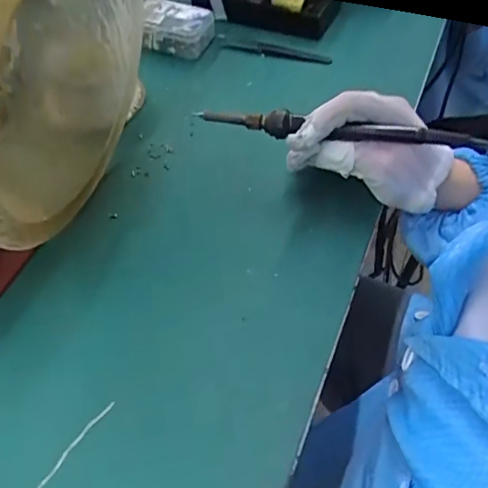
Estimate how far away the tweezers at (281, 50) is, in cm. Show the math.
Edge pixels: (218, 40), (332, 61)
Real span across the view: about 12.6 cm
Apparent span = sqrt((332 - 218)^2 + (61 - 40)^2) = 116 px
Focal length: about 500 px
Depth = focal length * real span / apparent span = 500 * 12.6 / 116 = 54.3 cm
